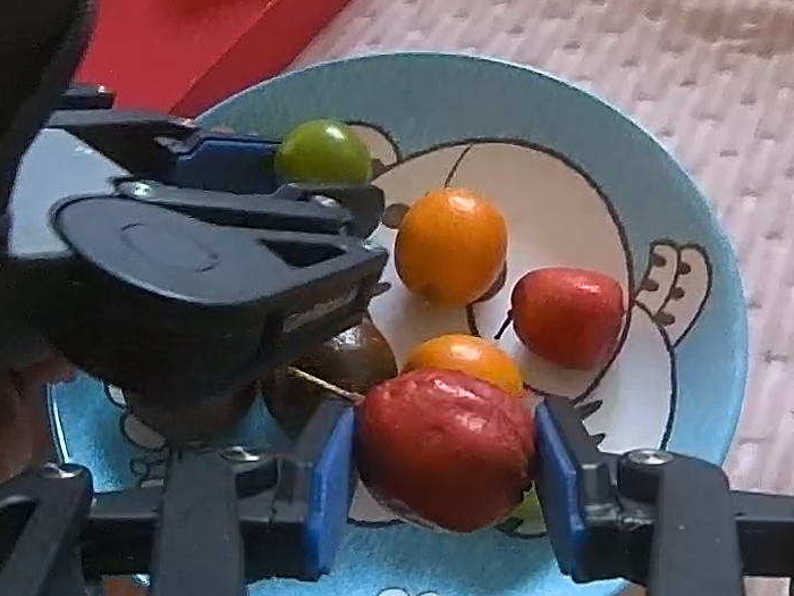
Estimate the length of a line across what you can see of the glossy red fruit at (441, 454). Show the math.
Actual size ≈ 2.5 cm
Opposite edges: (431, 526), (453, 371)
Size in pixels = √((453 - 431)² + (526 - 371)²) = 157 px
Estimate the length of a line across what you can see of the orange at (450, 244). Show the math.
Actual size ≈ 3.5 cm
Opposite edges: (450, 187), (450, 304)
Size in pixels = 304 - 187 = 117 px
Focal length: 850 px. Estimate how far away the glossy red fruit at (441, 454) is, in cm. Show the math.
Distance = focal length · actual size / size in pixels = 850 · 2.5 / 157 = 13.5 cm
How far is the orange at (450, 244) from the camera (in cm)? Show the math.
Distance = focal length · actual size / size in pixels = 850 · 3.5 / 117 = 25.4 cm
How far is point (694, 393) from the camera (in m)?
0.222
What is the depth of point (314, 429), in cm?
12.2
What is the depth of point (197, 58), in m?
0.342
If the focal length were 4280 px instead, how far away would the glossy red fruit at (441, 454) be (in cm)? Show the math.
Distance = focal length · actual size / size in pixels = 4280 · 2.5 / 157 = 68.2 cm
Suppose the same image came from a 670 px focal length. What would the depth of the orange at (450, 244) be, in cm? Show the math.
Distance = focal length · actual size / size in pixels = 670 · 3.5 / 117 = 20.0 cm
